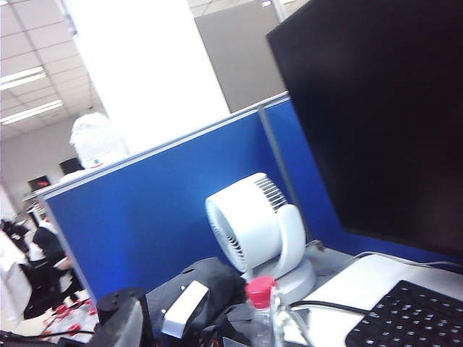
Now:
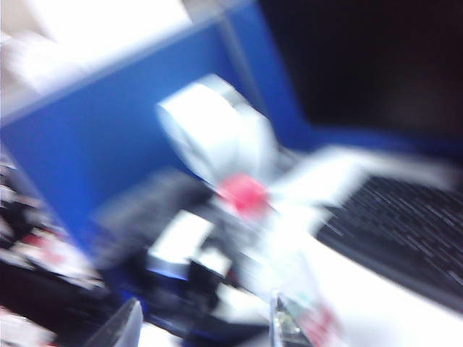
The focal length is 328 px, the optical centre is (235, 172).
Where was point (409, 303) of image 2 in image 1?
out of view
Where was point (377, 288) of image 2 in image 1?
out of view
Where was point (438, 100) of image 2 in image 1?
out of view
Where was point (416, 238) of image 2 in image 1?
out of view
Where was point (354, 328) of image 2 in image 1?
out of view
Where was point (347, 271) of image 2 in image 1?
out of view
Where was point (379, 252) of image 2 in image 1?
out of view
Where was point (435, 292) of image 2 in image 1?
out of view
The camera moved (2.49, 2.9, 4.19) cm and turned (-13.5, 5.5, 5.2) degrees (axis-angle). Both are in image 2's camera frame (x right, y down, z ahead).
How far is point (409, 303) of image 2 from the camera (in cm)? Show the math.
In image 1: out of view, so can't triangulate
Depth ≈ 36.0 cm
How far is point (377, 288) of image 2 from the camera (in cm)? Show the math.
In image 1: out of view, so can't triangulate
Depth ≈ 39.4 cm
